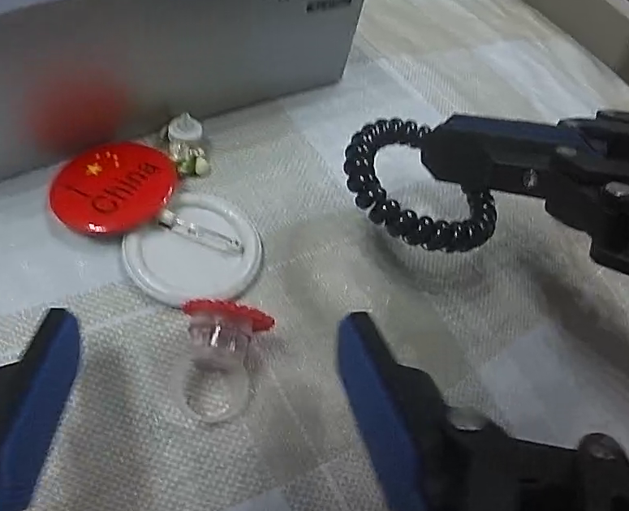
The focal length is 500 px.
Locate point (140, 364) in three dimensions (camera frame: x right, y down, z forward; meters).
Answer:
(-0.044, 0.030, 0.124)

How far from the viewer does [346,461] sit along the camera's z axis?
0.123 metres

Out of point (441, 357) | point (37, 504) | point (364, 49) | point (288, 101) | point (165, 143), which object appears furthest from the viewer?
point (364, 49)

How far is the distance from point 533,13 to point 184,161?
0.339 m

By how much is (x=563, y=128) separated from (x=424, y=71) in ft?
0.368

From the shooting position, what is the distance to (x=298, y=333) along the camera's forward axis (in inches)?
5.59

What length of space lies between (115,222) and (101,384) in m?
0.048

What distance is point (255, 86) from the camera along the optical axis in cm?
18.5

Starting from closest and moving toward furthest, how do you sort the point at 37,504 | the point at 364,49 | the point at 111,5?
the point at 37,504 → the point at 111,5 → the point at 364,49

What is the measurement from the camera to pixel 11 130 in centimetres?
13.1

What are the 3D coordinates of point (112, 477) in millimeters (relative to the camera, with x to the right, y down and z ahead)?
(-45, 55, 105)

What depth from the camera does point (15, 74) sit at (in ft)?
0.384

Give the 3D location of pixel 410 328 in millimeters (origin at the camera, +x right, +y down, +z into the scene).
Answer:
(30, 22, 152)

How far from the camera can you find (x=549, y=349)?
0.525 ft

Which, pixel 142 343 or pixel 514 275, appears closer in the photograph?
pixel 142 343

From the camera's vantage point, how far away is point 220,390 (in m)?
0.126

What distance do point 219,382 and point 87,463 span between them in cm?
4.0

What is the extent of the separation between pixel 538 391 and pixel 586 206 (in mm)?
70

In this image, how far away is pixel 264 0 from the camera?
0.503 feet

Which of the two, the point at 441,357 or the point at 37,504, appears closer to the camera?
the point at 37,504

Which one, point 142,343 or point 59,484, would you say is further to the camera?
point 142,343

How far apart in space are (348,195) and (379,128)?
0.032 metres

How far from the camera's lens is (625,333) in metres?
0.173
